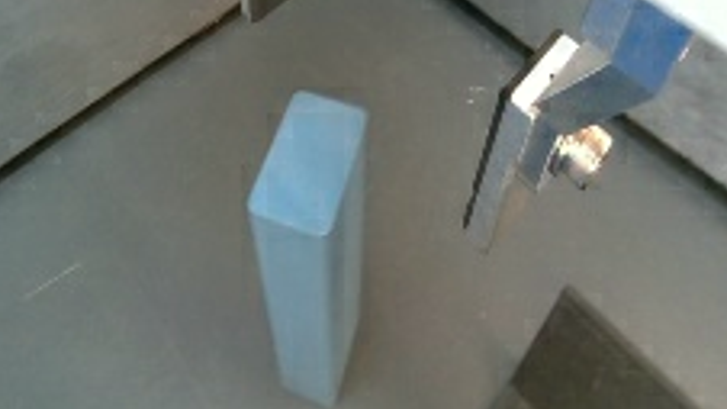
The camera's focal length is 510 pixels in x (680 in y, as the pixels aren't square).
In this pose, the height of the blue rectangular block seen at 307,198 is 9.9 cm.
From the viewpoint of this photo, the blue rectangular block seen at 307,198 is 14.9 cm away.
